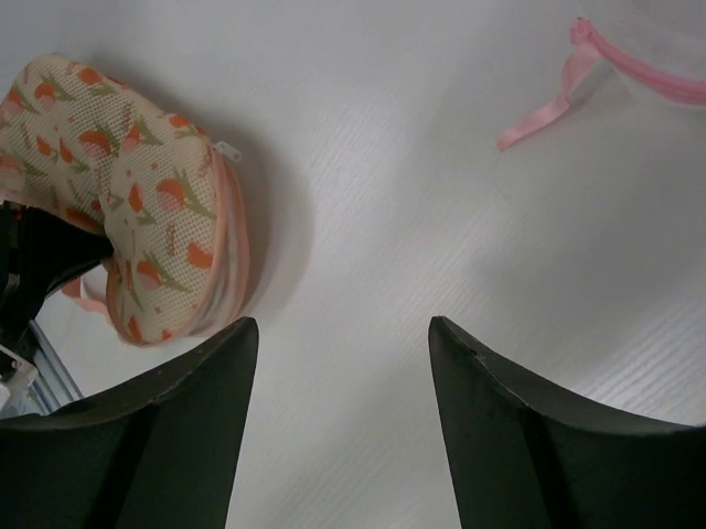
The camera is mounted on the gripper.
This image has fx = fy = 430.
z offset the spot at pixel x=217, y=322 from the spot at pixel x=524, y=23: 10.8 centimetres.
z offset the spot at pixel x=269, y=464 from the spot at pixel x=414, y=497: 6.3 centimetres.
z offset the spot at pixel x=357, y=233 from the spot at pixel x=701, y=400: 8.4 centimetres.
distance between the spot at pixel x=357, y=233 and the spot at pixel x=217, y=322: 13.5 centimetres.
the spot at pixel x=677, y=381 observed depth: 20.9 centimetres.
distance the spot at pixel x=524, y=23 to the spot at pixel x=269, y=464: 35.4 centimetres.
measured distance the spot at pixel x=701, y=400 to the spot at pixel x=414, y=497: 17.6 centimetres.
